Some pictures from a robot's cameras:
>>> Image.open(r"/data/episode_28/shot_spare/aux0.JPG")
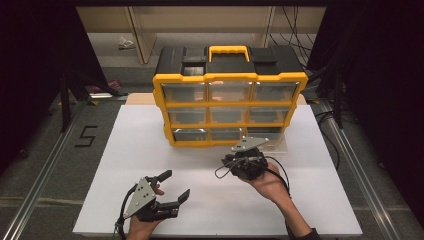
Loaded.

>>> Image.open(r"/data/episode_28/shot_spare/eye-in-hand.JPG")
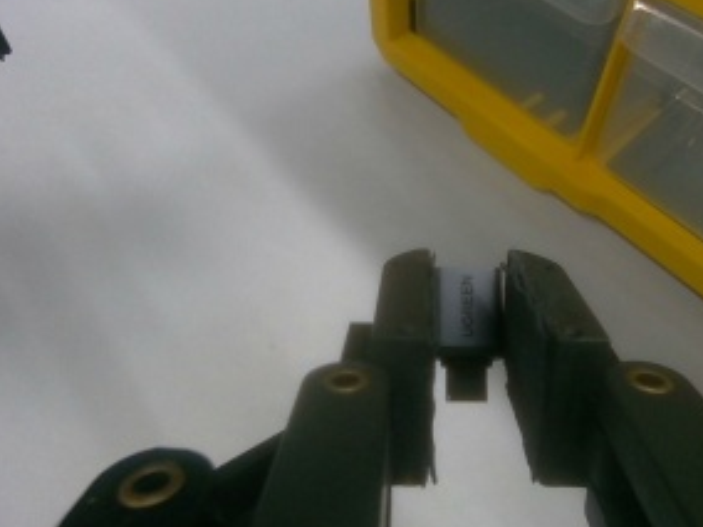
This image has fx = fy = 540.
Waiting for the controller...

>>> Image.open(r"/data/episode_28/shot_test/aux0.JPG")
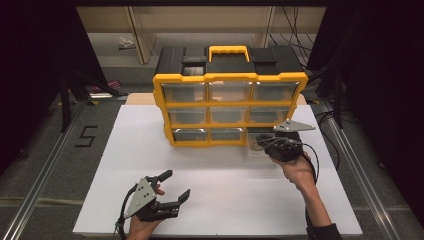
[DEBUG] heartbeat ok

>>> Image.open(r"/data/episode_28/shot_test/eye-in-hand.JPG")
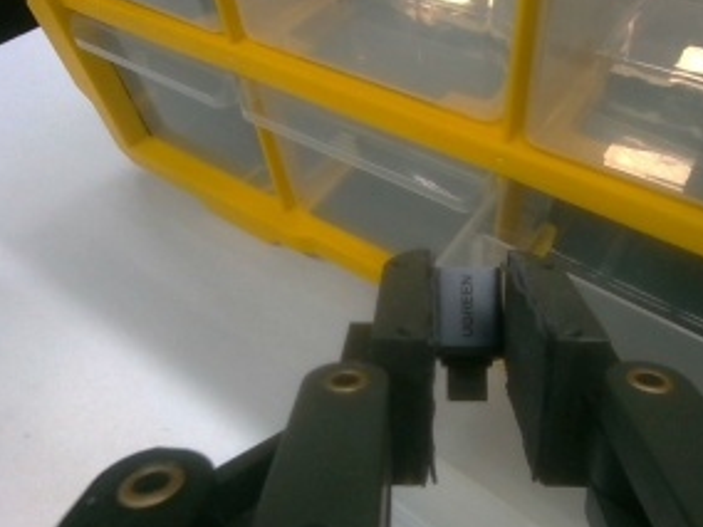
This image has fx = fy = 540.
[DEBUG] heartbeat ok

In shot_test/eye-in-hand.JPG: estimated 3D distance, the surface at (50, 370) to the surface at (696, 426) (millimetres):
291
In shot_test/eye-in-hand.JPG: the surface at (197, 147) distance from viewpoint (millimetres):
320
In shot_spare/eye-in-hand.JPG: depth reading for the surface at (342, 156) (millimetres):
276
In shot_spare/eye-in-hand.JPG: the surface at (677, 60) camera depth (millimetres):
158
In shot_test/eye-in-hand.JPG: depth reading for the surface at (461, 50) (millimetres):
158
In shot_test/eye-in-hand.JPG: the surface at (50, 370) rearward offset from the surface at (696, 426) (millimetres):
224
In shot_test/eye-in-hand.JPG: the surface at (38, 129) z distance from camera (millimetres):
409
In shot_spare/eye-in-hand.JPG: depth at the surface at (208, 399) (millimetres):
219
